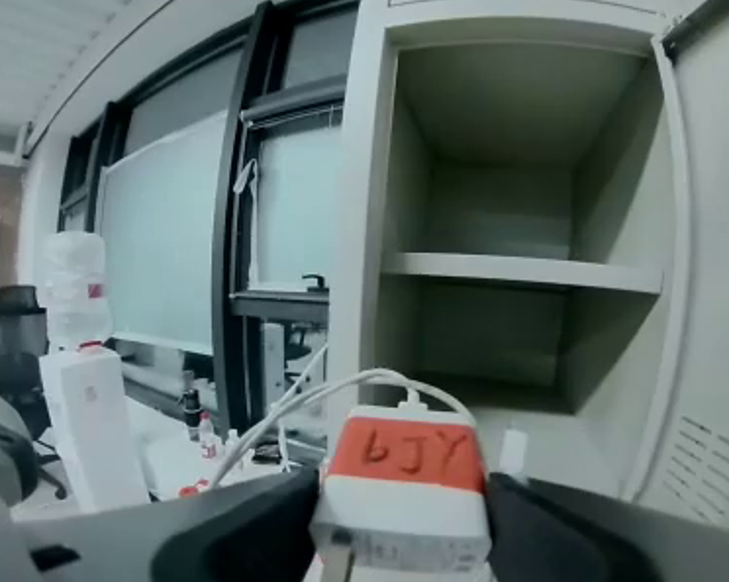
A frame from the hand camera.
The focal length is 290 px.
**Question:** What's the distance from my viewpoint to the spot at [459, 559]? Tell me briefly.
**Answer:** Looks like 6.5 cm.

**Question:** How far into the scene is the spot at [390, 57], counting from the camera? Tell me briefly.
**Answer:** The depth is 24.9 cm.

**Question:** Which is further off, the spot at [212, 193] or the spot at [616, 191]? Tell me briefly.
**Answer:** Probably the spot at [212, 193].

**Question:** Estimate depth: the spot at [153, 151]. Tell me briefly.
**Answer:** I'd say 172.3 cm.

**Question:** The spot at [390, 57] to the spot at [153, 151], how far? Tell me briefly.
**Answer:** They're about 216.1 cm apart.

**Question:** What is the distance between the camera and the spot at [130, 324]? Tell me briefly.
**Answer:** Roughly 179.4 cm from the viewpoint.

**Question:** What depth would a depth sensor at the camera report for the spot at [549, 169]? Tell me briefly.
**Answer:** Its depth is about 53.1 cm.

